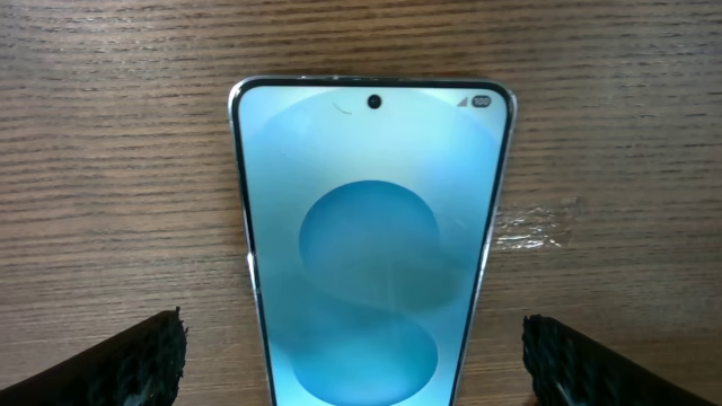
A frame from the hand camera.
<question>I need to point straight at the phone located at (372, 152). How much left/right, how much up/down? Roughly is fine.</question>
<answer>0.00 meters to the right and 0.04 meters up.</answer>
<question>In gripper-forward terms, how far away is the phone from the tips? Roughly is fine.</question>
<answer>Approximately 0.02 meters.</answer>
